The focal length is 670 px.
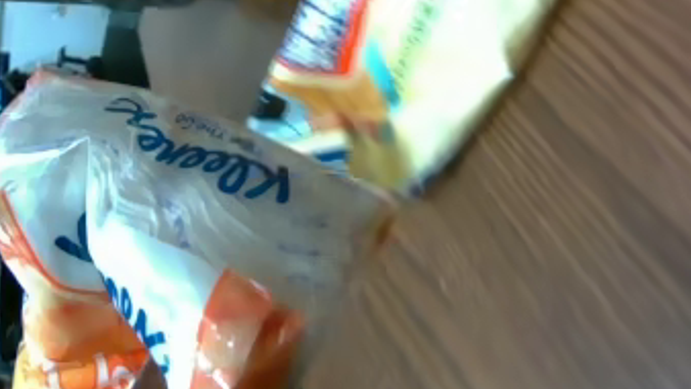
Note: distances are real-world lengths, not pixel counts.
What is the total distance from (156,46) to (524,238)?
68.3 centimetres

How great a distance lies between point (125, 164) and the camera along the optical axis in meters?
0.070

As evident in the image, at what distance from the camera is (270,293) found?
0.214 ft

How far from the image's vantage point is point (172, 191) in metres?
0.068

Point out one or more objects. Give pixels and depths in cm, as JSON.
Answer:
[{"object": "pack", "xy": [152, 267], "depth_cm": 6.4}]

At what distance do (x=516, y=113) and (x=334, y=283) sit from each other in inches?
8.02

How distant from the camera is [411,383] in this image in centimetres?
30.1

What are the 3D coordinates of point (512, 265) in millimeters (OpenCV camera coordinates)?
(58, 25, 256)

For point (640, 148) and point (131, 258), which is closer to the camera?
point (131, 258)

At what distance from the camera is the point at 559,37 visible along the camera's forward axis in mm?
243

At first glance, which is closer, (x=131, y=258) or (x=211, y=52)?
(x=131, y=258)

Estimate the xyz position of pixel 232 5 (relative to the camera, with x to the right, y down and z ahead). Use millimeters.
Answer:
(-99, -165, 561)

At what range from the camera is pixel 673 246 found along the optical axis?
0.203 metres

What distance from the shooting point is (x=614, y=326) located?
218 mm

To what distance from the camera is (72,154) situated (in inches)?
2.80

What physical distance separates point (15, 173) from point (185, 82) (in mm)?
632

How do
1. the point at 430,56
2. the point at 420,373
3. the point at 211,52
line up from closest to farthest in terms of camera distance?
the point at 430,56
the point at 420,373
the point at 211,52
